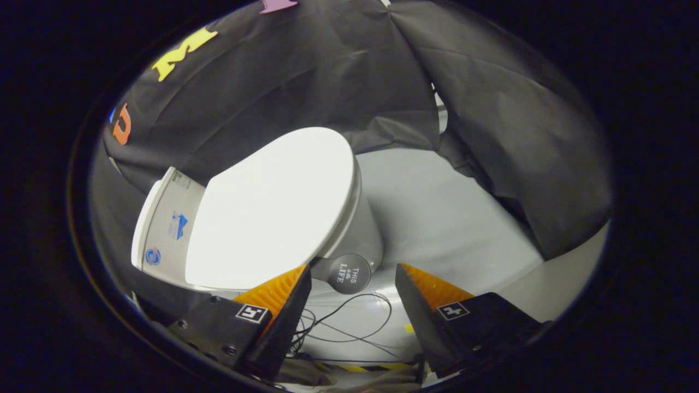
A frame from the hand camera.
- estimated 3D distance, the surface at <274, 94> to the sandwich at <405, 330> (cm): Not in the image.
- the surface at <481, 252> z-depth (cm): 41
